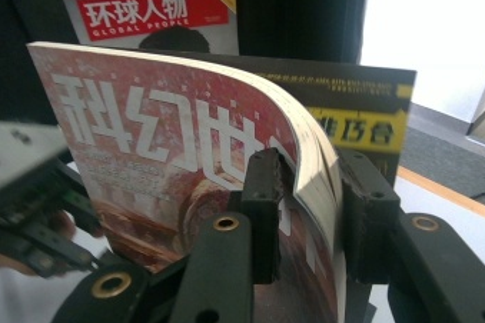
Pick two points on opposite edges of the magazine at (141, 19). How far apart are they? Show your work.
True size ~ 20.8 cm
Endpoints: (70, 19), (235, 19)
Size in pixels = 235 - 70 = 165 px
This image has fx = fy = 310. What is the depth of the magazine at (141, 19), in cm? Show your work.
Depth = focal length * true size / size in pixels = 310 * 20.8 / 165 = 39.1 cm
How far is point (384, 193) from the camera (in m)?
0.07
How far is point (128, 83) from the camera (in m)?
0.15
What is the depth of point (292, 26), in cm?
159.1
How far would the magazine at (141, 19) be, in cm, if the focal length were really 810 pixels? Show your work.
Depth = focal length * true size / size in pixels = 810 * 20.8 / 165 = 102.1 cm
